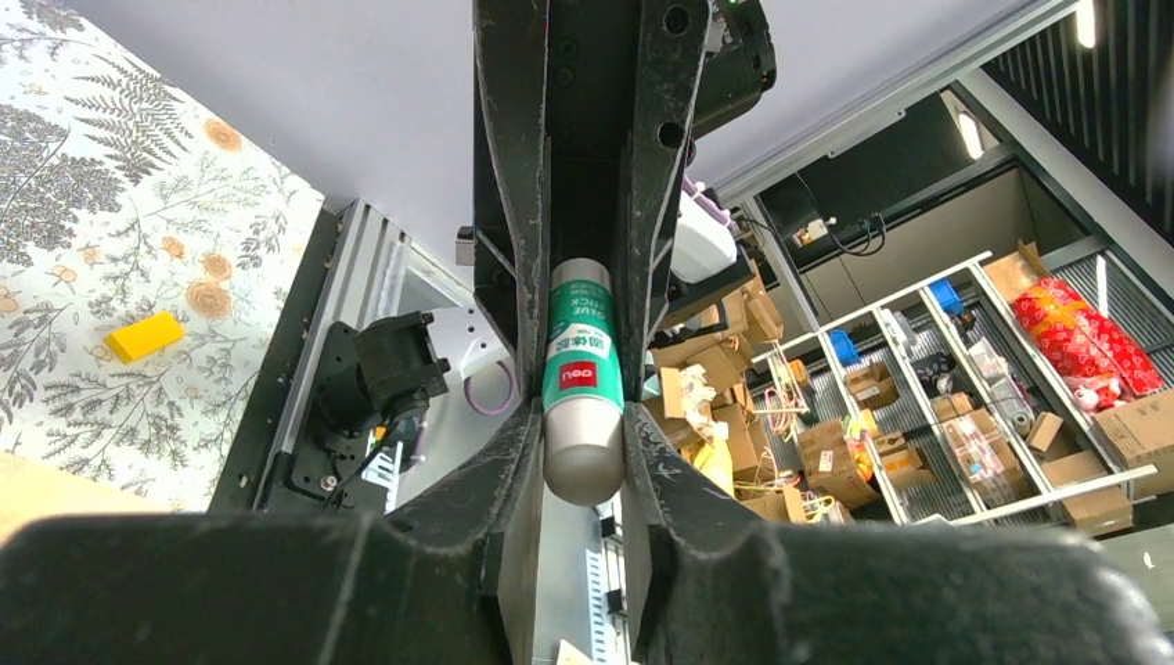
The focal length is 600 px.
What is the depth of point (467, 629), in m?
0.061
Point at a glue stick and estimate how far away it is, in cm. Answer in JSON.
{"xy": [580, 380], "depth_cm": 13.7}
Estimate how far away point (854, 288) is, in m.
4.571
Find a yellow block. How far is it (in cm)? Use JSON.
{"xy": [136, 340], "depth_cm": 46.6}
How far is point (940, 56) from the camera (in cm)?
72.4
